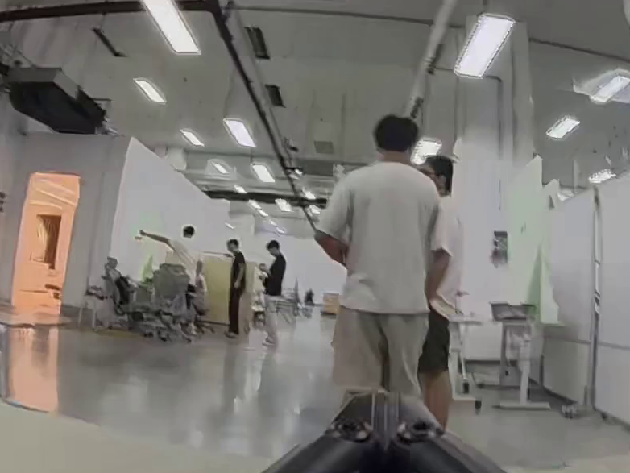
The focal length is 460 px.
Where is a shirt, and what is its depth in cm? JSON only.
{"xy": [381, 209], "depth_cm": 202.7}
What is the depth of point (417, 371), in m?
2.119
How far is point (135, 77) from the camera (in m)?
6.681
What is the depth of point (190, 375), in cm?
371.6
